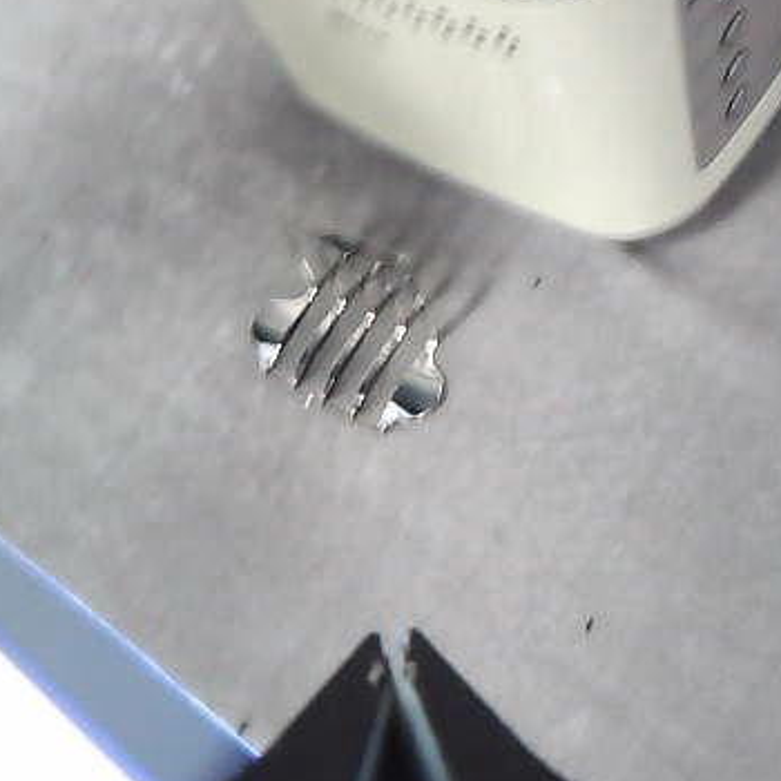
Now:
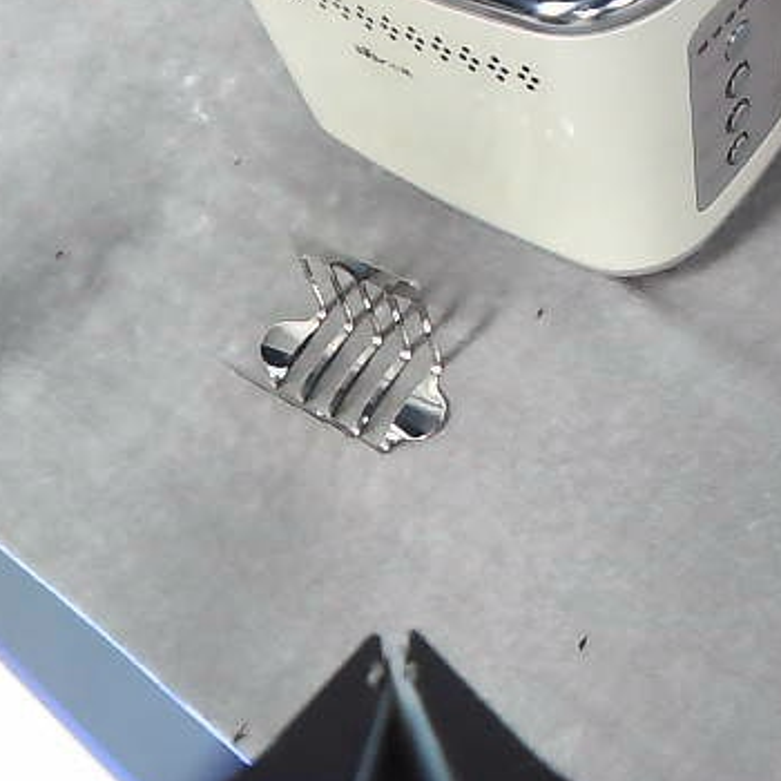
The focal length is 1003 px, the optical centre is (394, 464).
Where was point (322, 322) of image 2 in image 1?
[314, 298]
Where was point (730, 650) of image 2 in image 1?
[742, 628]
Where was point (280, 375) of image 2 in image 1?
[273, 356]
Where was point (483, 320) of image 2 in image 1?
[478, 291]
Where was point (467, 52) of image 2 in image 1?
[446, 13]
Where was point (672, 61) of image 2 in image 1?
[661, 13]
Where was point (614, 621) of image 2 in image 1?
[622, 601]
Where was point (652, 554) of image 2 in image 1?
[659, 531]
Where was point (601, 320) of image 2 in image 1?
[600, 287]
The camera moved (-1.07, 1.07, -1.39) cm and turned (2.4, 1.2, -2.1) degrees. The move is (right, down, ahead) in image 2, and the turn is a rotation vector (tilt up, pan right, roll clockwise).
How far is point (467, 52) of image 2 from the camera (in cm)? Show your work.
Match in image 1: (446, 13)
Lens distortion: small
Corrected for the turn = (446, 13) rotated by (-2.4, -1.2, 2.1) degrees = (440, 65)
Disparity in x = 440 − 467 = -27 px
Pixels from centre = 440 − 394 = 46 px
Depth = (focal length × move right − pixels from centre × move ahead) ÷ disparity = (1003 × (-1.07) − 46 × (-1.39)) ÷ (-27) = (-1073.21 − (-63.94)) ÷ (-27) = -1009.27 ÷ (-27) = 37.4 cm
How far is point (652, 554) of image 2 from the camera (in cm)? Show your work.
Match in image 1: (659, 531)
Lens distortion: small
Corrected for the turn = (659, 531) rotated by (-2.4, -1.2, 2.1) degrees = (634, 582)
Disparity in y = 582 − 554 = 28 px
Pixels from centre = 582 − 464 = 118 px
Depth = (focal length × move down − pixels from centre × move ahead) ÷ disparity = (1003 × 1.07 − 118 × (-1.39)) ÷ 28 = (1073.21 − (-164.02)) ÷ 28 = 1237.23 ÷ 28 = 44.2 cm
